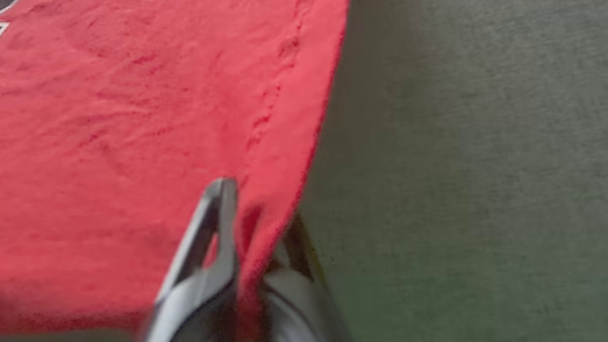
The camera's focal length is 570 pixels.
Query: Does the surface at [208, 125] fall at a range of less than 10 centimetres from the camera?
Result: No
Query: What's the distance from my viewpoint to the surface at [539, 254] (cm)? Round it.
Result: 16
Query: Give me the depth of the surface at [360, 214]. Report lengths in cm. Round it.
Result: 18
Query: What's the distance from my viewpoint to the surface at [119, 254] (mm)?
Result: 154
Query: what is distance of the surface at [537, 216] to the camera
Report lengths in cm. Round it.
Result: 17
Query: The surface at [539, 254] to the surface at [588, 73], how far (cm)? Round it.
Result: 6
